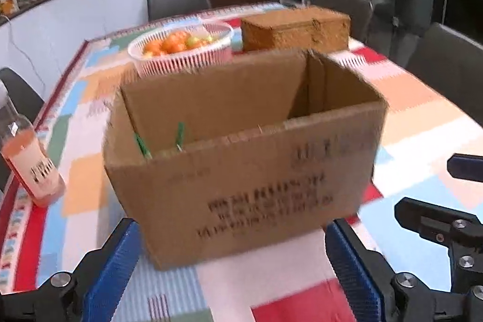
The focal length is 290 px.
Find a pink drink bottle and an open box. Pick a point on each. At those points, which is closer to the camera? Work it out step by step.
Pink drink bottle: at (25, 151), depth ≈ 31.1 cm
Open box: at (246, 166), depth ≈ 21.0 cm
Compare the depths: 21.0 < 31.1
Answer: open box
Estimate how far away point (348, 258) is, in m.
0.092
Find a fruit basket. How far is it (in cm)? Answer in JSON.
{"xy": [180, 50], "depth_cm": 58.4}
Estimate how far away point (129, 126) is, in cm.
29.8
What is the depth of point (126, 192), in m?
0.198
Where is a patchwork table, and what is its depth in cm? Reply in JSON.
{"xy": [283, 319], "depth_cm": 22.9}
